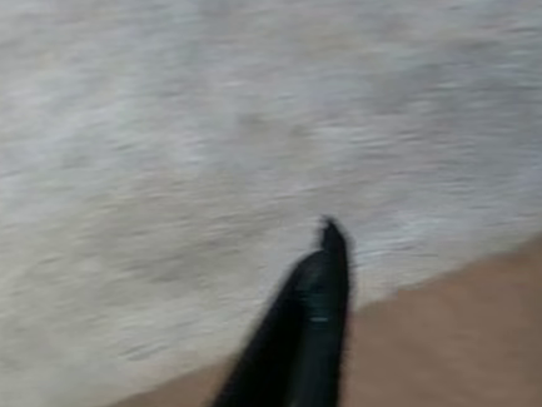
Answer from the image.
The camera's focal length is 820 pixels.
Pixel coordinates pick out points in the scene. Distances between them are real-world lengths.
The spot at (209,224) and the spot at (84,178) sit about 2.0 inches from each other.
From the viewpoint of this photo, the spot at (388,78) is 11.4 inches away.
The distance between the camera and the spot at (84,178) comes out to 13.5 inches.
From the viewpoint of this photo, the spot at (209,224) is 13.9 inches away.
Seen from the camera, the spot at (132,395) lies at a depth of 18.0 inches.
The spot at (132,395) lies at a distance from the spot at (242,309) of about 4.1 inches.
The spot at (242,309) has a depth from the camera of 15.5 inches.
